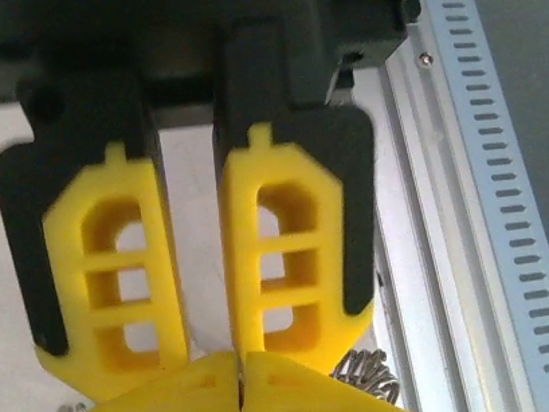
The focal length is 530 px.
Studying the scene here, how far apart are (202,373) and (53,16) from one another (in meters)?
0.062

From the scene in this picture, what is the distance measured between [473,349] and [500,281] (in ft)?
0.153

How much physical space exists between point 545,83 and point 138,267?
37.5cm

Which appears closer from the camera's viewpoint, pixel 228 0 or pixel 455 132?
pixel 228 0

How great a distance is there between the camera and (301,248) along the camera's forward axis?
100 mm

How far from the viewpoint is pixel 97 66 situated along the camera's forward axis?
0.093 metres

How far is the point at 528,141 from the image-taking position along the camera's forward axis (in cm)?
36.9

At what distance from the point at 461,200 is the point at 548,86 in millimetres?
117

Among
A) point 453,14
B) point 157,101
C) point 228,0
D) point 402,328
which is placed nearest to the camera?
point 228,0

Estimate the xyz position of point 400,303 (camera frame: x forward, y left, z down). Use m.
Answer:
(0.322, -0.074, 0.058)

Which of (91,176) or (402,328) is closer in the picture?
(91,176)

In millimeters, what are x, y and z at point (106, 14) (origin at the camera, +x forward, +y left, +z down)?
(84, 28, -32)

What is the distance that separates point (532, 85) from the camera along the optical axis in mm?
382

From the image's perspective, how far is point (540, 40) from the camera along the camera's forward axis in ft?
1.293

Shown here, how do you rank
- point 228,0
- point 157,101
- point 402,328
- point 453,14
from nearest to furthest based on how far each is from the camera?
point 228,0, point 157,101, point 402,328, point 453,14

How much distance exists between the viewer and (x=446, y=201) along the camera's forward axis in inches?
13.56

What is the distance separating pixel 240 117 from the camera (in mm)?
92

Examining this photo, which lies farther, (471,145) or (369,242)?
(471,145)

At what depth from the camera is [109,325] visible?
96 mm

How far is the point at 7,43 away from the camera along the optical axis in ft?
0.268

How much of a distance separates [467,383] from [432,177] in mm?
125

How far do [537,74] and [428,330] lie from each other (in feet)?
0.669

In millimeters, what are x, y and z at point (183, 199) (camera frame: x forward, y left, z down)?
(309, 54, -4)
